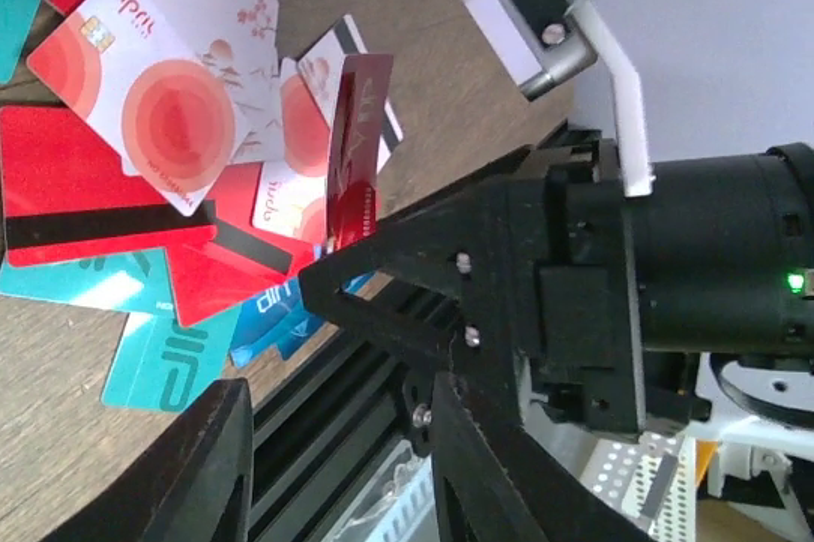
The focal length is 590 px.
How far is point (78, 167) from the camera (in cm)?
21.3
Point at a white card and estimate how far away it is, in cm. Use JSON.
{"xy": [221, 15], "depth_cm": 25.6}
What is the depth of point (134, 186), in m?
0.229
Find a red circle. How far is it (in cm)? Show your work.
Pixel: (177, 113)
Edges: (178, 60), (178, 192)
Span in pixels = 192 - 60 = 132 px
Real span ≈ 5.4 cm
Depth = focal length × real span / span in pixels = 590 × 5.4 / 132 = 24.1 cm
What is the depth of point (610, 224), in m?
0.135
